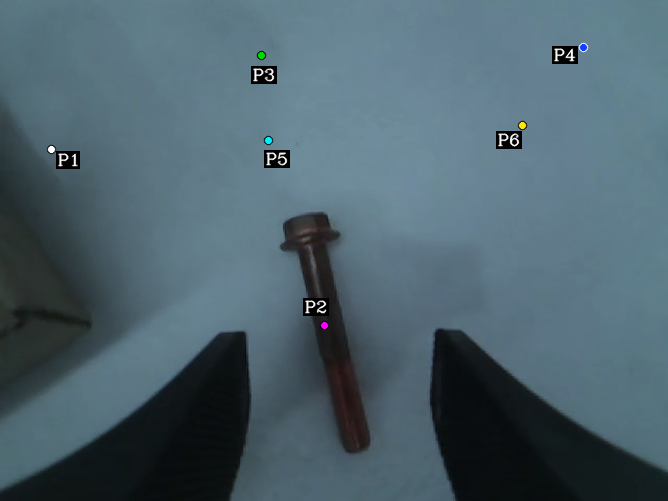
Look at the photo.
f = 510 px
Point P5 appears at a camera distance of 185 millimeters.
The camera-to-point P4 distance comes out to 223 millimeters.
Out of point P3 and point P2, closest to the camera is point P2.
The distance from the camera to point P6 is 209 millimeters.
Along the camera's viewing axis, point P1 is 169 millimeters out.
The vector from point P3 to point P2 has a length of 102 millimeters.
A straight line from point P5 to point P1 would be 70 millimeters long.
